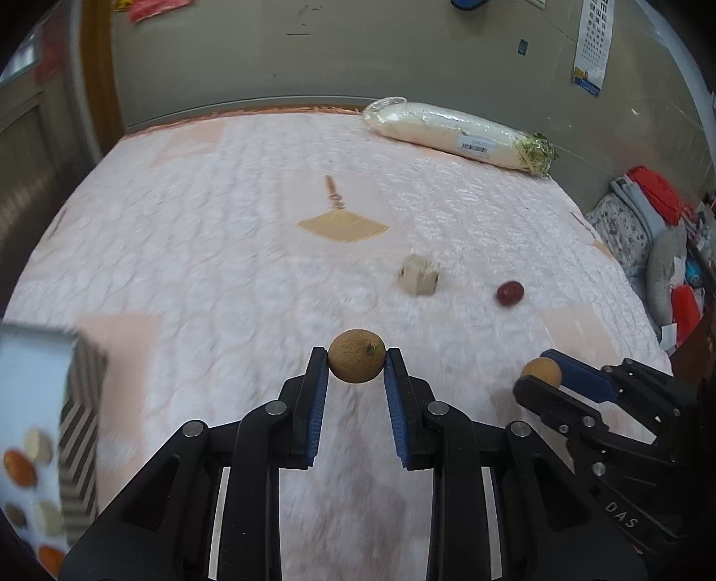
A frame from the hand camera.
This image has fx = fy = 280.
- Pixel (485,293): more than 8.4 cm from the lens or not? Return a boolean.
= True
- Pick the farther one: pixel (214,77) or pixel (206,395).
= pixel (214,77)
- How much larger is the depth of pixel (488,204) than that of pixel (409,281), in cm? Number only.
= 10.0
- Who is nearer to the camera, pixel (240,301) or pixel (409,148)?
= pixel (240,301)
